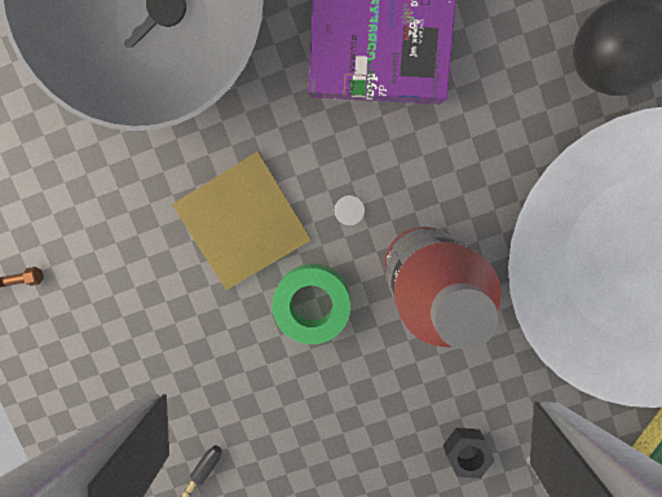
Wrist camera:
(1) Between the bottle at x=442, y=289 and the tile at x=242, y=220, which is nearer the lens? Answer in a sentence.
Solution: Of the tile at x=242, y=220 and the bottle at x=442, y=289, the one in front from the camera's view is the bottle.
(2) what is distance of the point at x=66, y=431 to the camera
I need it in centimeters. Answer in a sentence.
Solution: In this image, the depth of the point at x=66, y=431 is roughly 41.5 cm.
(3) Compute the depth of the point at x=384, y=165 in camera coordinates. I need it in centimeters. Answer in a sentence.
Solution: Relative to the camera, the point at x=384, y=165 sits at a depth of 37.4 cm.
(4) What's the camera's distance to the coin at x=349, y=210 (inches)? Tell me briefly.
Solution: The depth of the coin at x=349, y=210 is 14.9 in.
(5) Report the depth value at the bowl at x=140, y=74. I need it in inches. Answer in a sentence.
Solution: The camera is separated from the bowl at x=140, y=74 by 14.3 in.
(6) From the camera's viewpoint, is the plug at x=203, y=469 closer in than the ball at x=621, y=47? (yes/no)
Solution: No
